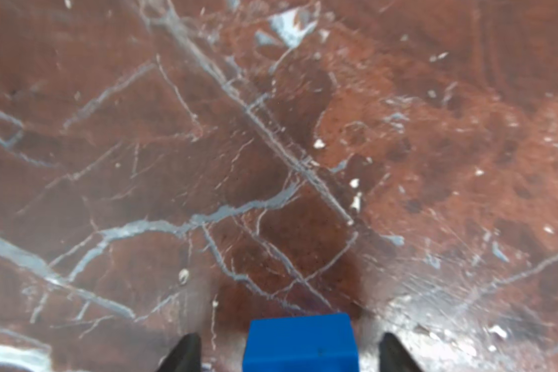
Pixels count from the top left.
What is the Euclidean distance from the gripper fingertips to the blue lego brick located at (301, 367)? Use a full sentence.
Measured at the fingertips, my distance to the blue lego brick located at (301, 367) is 0.009 metres.
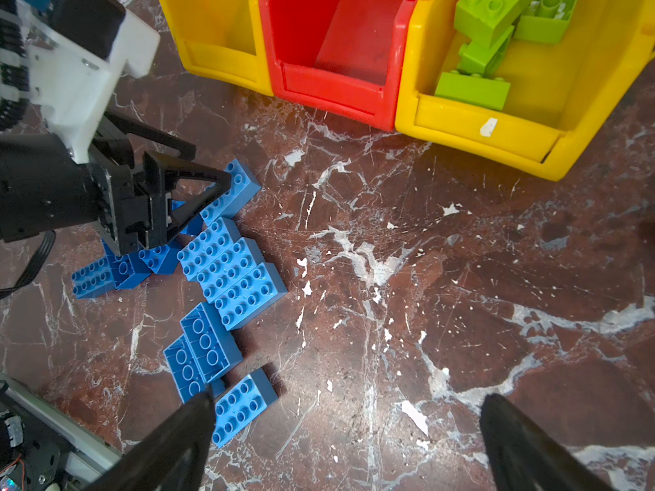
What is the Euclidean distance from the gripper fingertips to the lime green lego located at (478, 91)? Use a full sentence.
Measured at the fingertips, my distance to the lime green lego located at (478, 91) is 0.207 metres.
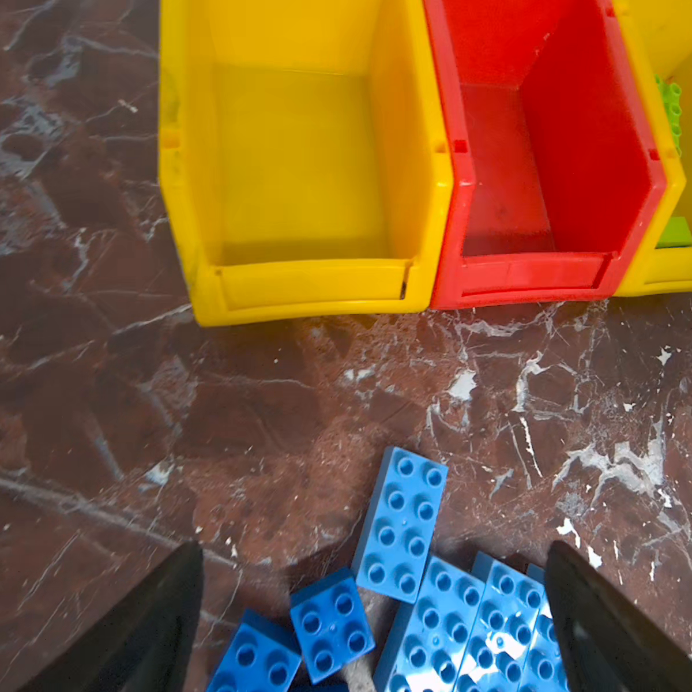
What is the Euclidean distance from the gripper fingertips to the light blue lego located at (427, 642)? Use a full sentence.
Measured at the fingertips, my distance to the light blue lego located at (427, 642) is 0.128 metres.
